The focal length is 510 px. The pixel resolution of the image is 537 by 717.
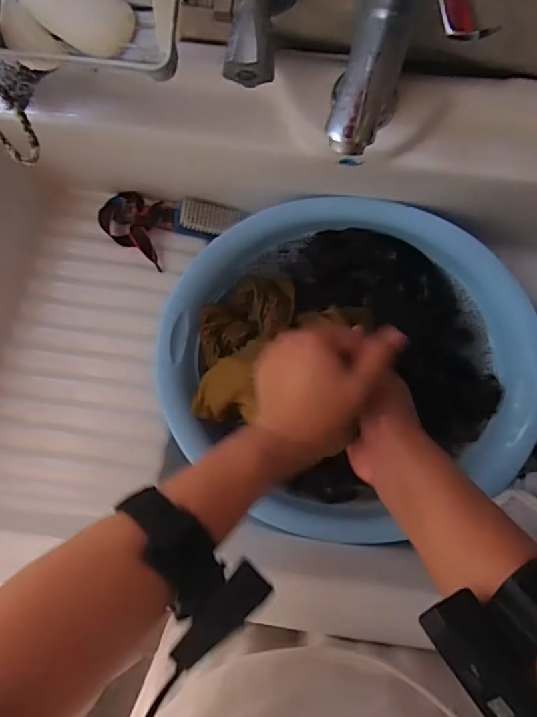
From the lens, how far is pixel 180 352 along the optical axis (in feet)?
1.776

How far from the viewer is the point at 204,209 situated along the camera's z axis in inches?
23.86

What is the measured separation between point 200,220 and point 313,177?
14.8 centimetres

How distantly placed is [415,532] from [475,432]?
21.8cm

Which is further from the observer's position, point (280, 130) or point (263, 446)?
point (280, 130)

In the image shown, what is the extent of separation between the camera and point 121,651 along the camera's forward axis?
0.295 meters

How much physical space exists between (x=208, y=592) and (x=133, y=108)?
1.467 ft

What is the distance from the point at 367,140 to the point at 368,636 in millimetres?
423

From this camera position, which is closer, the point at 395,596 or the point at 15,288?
the point at 395,596

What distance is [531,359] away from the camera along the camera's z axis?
20.78 inches

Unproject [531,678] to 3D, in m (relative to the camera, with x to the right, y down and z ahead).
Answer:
(0.145, 0.176, 0.282)

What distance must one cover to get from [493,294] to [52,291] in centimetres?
49.5

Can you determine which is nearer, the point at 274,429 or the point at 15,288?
the point at 274,429

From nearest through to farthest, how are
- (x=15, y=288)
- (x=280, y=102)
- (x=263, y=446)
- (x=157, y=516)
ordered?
(x=157, y=516), (x=263, y=446), (x=280, y=102), (x=15, y=288)

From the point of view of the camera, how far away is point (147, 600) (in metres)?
0.311

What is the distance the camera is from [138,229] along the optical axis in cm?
58.6

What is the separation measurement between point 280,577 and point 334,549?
2.32 inches

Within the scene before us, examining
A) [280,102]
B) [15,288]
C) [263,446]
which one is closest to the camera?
[263,446]

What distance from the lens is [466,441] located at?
21.52 inches

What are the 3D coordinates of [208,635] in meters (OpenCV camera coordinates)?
(-0.035, 0.163, 0.303)

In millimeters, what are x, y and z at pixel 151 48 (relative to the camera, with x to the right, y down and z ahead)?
(-81, -215, 356)

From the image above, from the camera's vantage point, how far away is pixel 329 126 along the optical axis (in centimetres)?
31.1

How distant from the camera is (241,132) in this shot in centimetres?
51.3
